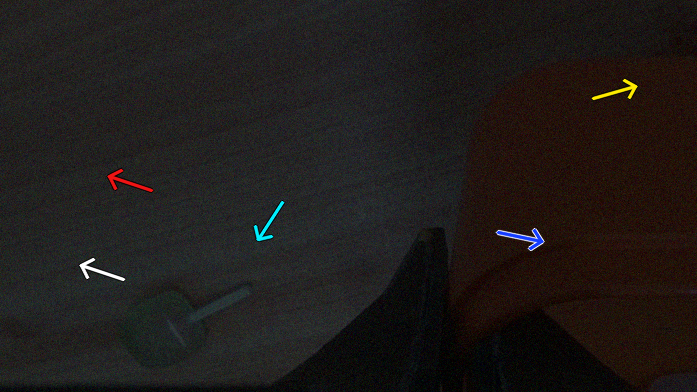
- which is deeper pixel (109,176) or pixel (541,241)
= pixel (109,176)
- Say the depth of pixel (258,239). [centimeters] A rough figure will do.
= 21
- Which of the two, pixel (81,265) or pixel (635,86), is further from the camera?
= pixel (81,265)
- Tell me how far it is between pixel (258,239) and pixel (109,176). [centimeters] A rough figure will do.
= 4
